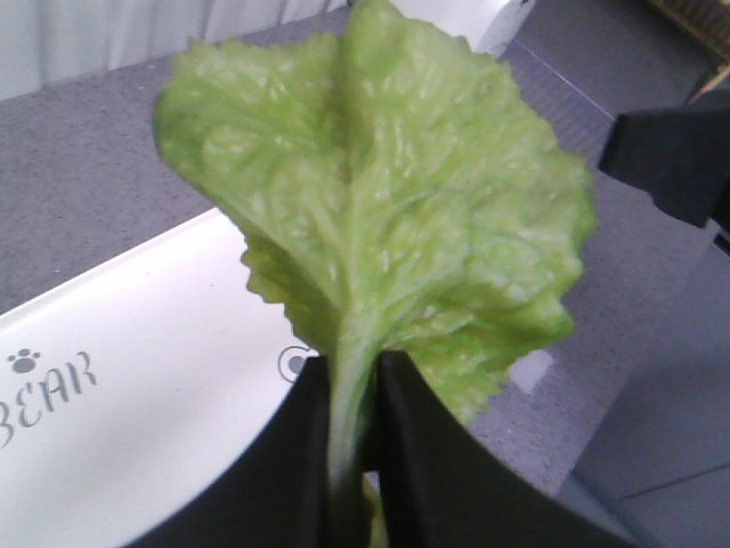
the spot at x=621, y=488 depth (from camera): 136 centimetres.
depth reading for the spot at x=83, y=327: 45 centimetres.
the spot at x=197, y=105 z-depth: 12 centimetres.
